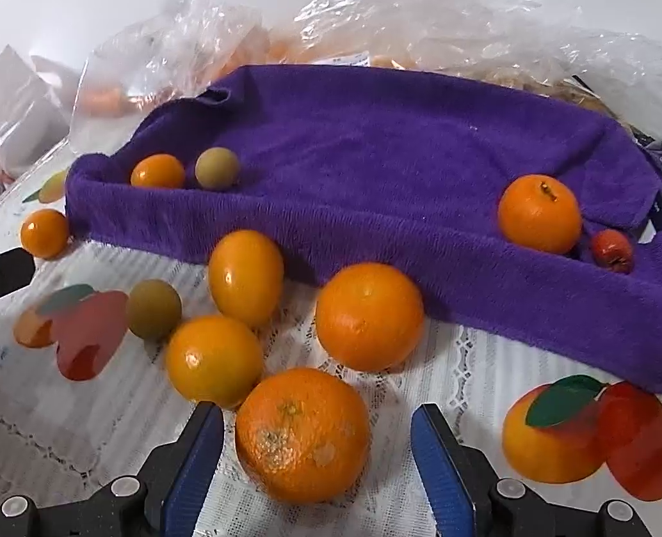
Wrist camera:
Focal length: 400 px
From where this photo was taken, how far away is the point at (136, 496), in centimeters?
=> 6.4 cm
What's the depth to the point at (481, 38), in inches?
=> 11.3 in
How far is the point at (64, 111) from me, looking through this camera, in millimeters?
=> 453 mm
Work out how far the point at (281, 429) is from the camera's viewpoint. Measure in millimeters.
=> 99 mm
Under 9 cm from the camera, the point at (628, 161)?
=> Nope
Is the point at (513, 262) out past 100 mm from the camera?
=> Yep
